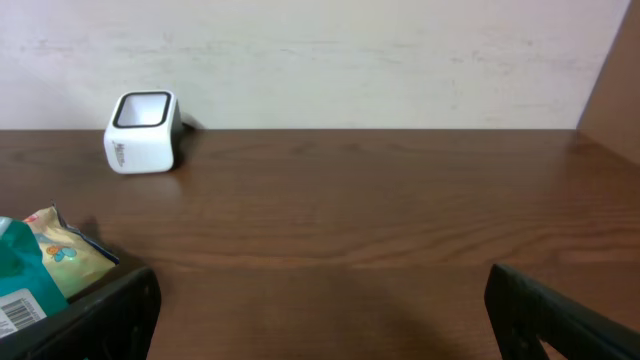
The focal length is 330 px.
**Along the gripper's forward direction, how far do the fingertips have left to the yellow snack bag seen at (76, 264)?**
Approx. 12.5 cm.

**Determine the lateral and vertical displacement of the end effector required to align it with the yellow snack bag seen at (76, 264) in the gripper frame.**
You'd move 18.7 cm left and 9.3 cm down.

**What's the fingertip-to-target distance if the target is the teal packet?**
About 18.9 cm.

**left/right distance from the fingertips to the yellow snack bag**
My estimate is 18.7 cm left.

